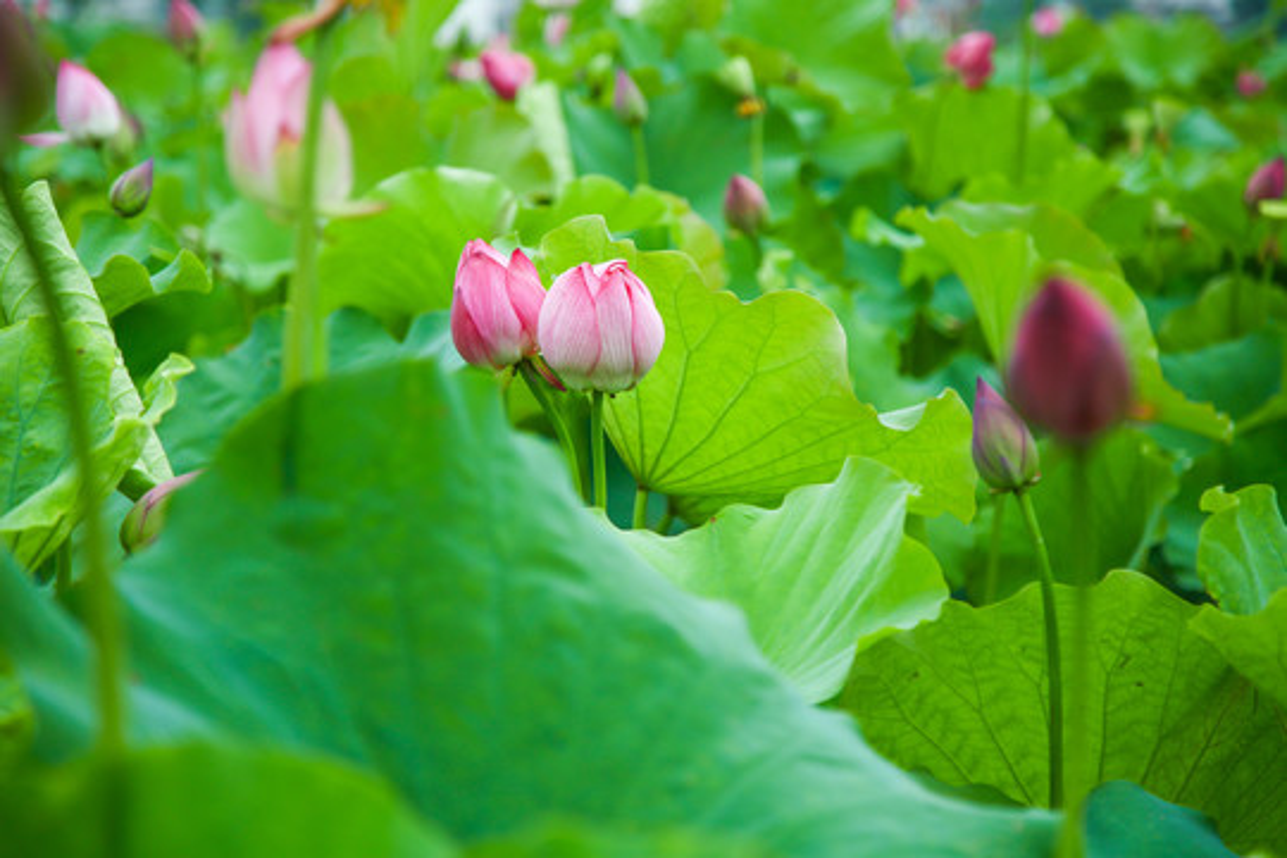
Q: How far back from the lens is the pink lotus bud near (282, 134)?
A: 1063 millimetres
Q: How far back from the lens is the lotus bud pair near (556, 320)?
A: 1474 millimetres
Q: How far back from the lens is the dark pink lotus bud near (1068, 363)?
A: 956 millimetres
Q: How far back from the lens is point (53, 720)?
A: 987 millimetres
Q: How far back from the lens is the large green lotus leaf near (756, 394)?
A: 1665 millimetres
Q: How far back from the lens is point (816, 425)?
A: 1674 millimetres
